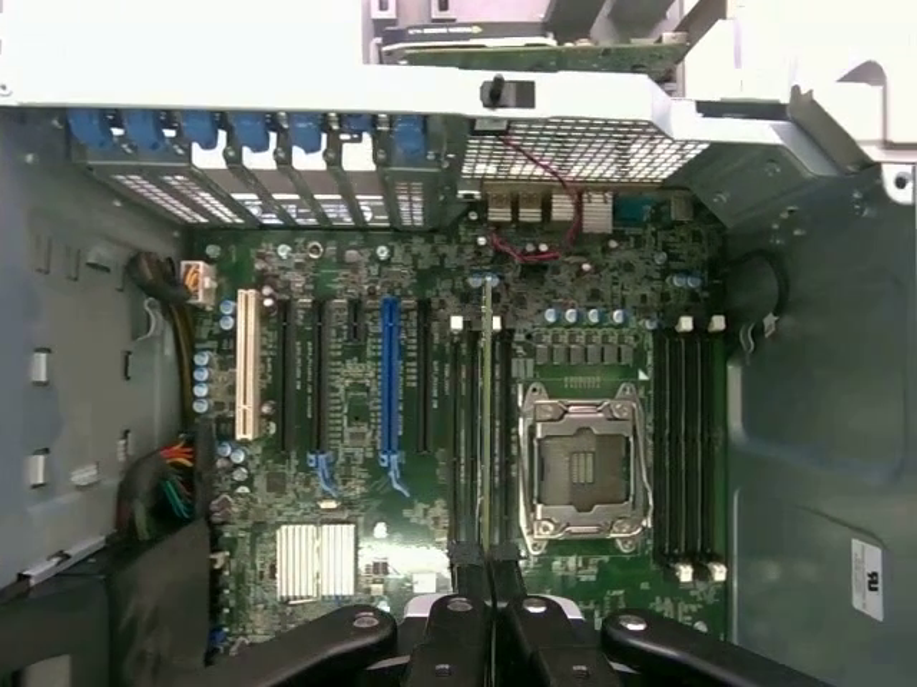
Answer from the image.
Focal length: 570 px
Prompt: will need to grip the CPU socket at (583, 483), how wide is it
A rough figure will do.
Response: Approximately 8 cm

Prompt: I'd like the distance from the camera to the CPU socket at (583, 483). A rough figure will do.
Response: Approximately 34 cm

